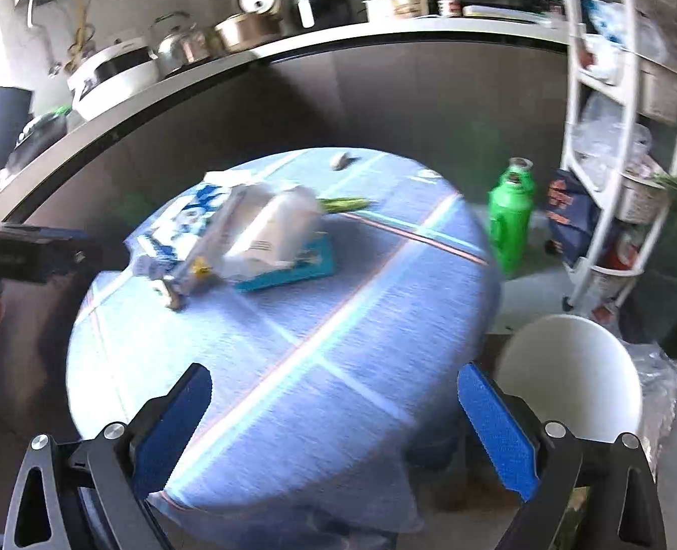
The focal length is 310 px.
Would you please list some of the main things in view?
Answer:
Cloth-covered table, plastic bags, green flasks, shelf trolley, white bucket, kettle, gripper jaws
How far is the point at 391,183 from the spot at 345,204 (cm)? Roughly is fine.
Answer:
7 cm
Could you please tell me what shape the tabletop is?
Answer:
Round
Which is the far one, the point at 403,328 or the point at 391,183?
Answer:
the point at 391,183
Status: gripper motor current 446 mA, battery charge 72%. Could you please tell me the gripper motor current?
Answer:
446 mA
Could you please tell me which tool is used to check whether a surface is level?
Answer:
A spirit level
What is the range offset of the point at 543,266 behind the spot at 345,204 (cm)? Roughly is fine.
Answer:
56 cm
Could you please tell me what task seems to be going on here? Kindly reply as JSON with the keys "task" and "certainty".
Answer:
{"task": "possibly tidying or picking up items from a table", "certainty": "low"}
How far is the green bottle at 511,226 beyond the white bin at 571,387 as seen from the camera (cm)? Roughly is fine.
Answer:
47 cm
